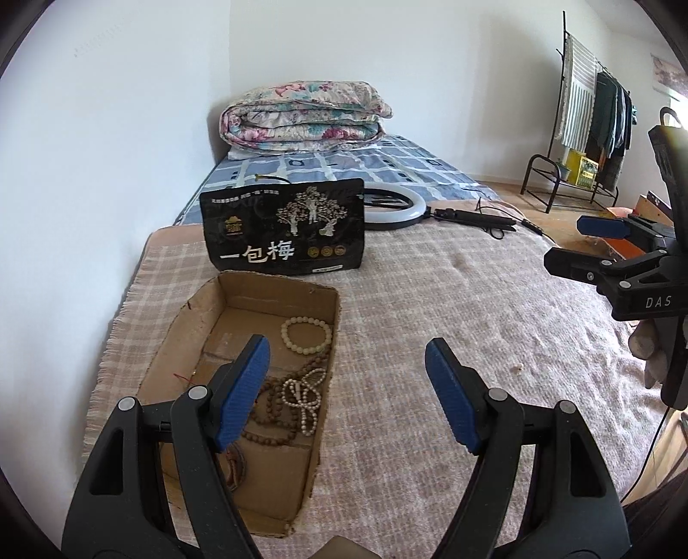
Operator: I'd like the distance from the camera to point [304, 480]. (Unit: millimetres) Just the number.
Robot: 182
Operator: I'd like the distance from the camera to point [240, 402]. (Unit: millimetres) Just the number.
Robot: 82
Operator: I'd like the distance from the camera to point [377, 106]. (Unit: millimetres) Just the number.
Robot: 960
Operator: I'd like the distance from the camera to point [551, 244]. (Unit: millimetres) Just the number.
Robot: 526
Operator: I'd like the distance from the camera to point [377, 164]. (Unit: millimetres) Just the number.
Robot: 939
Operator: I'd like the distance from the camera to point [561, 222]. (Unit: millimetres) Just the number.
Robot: 1421
